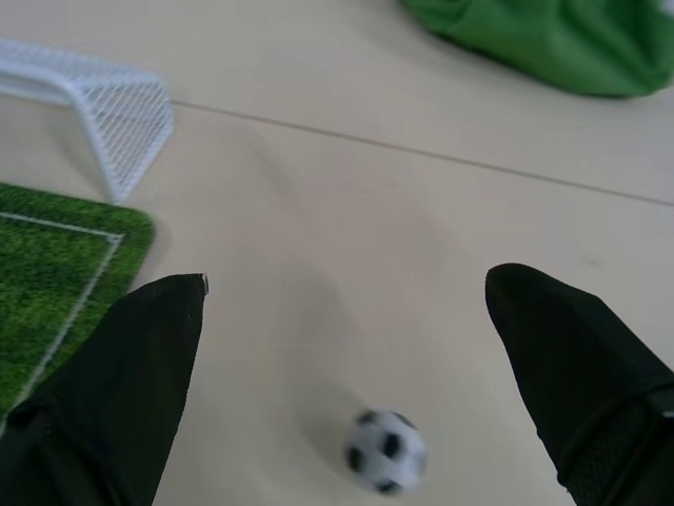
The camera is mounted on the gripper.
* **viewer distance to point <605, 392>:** 6.2 centimetres.
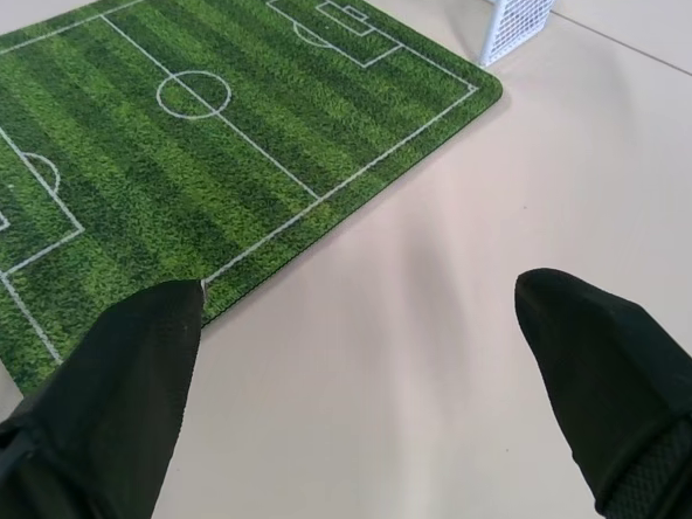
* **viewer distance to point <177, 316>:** 8.3 centimetres.
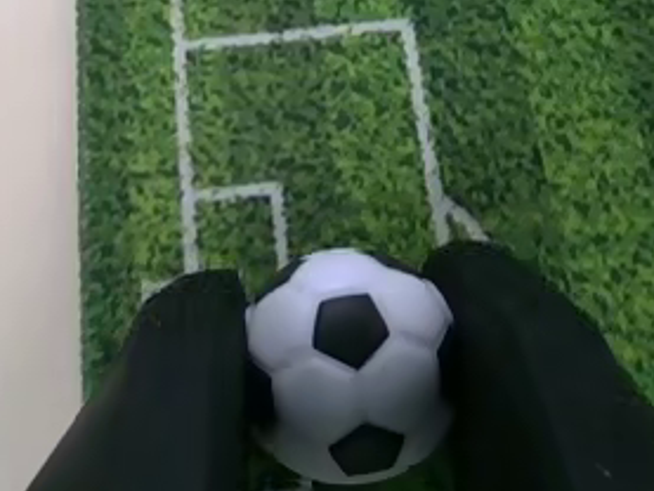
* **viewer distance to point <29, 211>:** 11.0 centimetres.
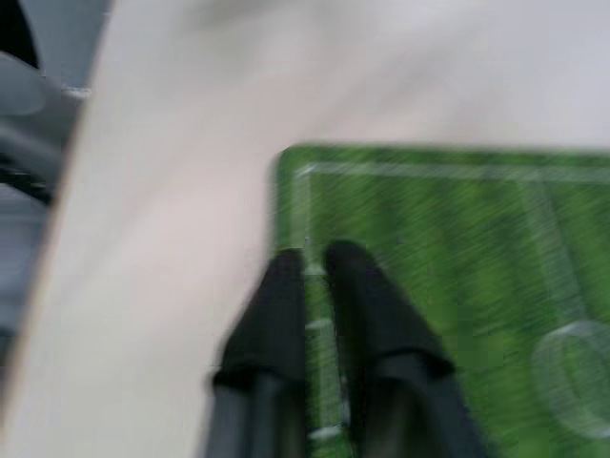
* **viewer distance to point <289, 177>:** 15.2 centimetres.
